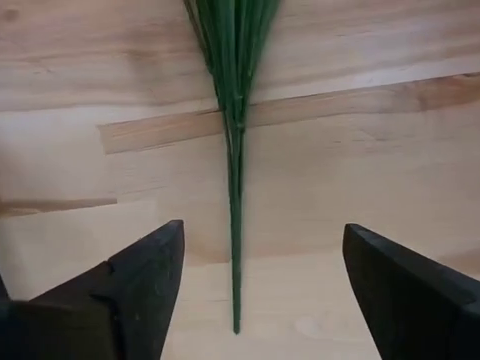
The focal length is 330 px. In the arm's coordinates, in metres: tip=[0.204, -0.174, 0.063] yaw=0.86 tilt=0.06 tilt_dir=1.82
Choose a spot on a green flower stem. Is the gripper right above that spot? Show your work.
Green flower stem: pixel (235, 200)
Where the gripper would land: (253, 180)
Error right in the image ≈ -0.010 m
Error up in the image ≈ -0.011 m
Image right, in the arm's axes = (cos(yaw), sin(yaw)) = (cos(0.86), sin(0.86)) = (0.652, 0.758)
Image up, in the arm's axes = (-sin(yaw), cos(yaw)) = (-0.758, 0.652)
Move = error right · image right + error up · image up = -0.010 · (0.652, 0.758) + (-0.011) · (-0.758, 0.652) = (0.002, -0.015) m
New position = tip + move = (0.204, -0.174) + (0.002, -0.015) = (0.206, -0.189) m
Length of the move = √(0.002² + (-0.015)²) = 0.015 m
Lined up (within 0.02 m)? 0.015 < 0.02, so yes
